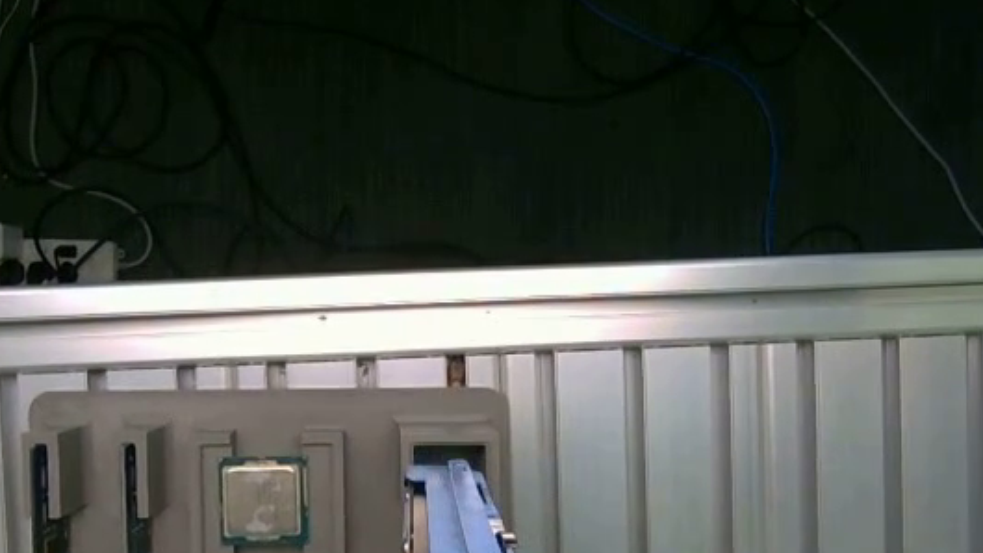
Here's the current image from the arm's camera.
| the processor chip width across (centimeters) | 4 |
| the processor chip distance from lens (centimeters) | 31 |
